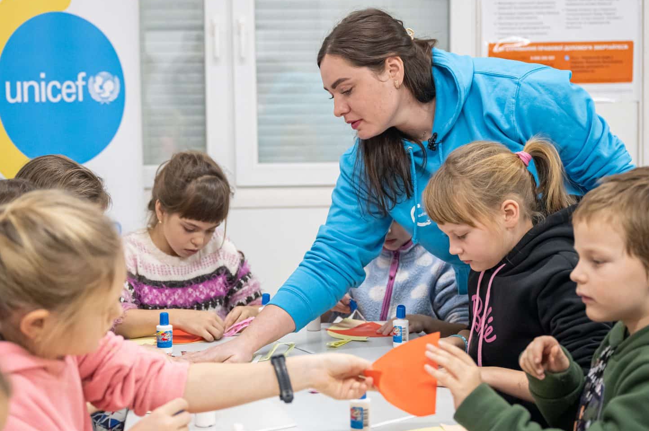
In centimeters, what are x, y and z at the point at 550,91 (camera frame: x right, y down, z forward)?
(65, -36, 233)

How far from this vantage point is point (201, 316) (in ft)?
8.48

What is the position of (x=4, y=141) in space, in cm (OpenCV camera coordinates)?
(-139, -32, 341)

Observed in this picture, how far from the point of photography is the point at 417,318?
270 cm

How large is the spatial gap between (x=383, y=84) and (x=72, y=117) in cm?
171

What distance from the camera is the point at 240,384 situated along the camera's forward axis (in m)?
1.54

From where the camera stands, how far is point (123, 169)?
11.7 feet

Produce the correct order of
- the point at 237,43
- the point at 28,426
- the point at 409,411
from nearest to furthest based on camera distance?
the point at 28,426 → the point at 409,411 → the point at 237,43

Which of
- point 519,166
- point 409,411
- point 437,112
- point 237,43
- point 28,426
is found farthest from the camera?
point 237,43

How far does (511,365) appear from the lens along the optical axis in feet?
6.15

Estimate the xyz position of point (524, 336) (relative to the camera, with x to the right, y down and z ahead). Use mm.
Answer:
(454, 277, 1818)

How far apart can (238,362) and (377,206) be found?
707 mm

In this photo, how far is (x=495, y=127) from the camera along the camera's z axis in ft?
7.73

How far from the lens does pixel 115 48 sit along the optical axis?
11.5 ft

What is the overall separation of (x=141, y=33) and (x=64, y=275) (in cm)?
311

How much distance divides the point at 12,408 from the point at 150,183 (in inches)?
117

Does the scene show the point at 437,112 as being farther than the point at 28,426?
Yes

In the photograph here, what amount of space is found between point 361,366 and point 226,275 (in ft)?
4.75

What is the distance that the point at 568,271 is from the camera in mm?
1705

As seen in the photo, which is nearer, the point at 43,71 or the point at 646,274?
the point at 646,274

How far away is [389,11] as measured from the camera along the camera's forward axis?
4.23 m

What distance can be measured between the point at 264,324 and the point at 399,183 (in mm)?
596

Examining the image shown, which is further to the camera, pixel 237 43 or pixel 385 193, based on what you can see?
pixel 237 43
